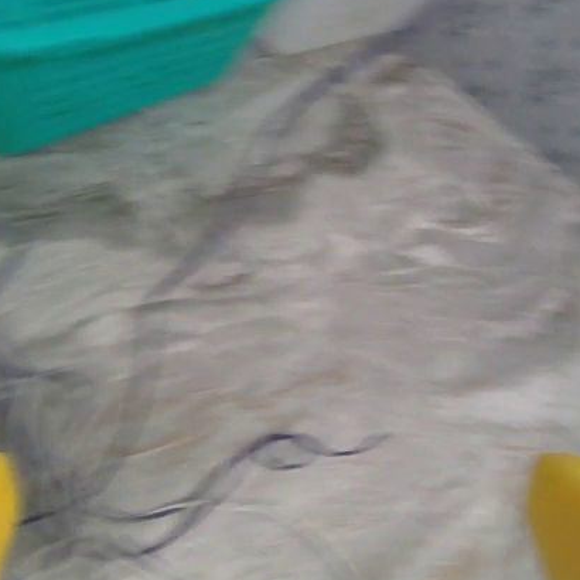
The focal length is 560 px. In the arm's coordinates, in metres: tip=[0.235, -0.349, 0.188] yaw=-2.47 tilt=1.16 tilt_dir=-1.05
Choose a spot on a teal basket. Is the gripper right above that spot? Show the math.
Teal basket: at (71, 7)
Where the gripper would land: below the picture
Gap right in the picture ≈ -0.111 m
Gap up in the picture ≈ 0.389 m
Picture right, in the arm's axes = (cos(yaw), sin(yaw)) = (cos(-2.47), sin(-2.47)) = (-0.783, -0.622)
Picture up, in the arm's axes = (-sin(yaw), cos(yaw)) = (0.622, -0.783)
Move = gap right * picture right + gap up * picture up = -0.111 * (-0.783, -0.622) + 0.389 * (0.622, -0.783) = (0.329, -0.236) m
New position = tip + move = (0.235, -0.349) + (0.329, -0.236) = (0.564, -0.585) m
Distance to move = sqrt(0.329^2 + (-0.236)^2) = 0.405 m
Lined up (within 0.02 m)? 0.405 >= 0.02, so no
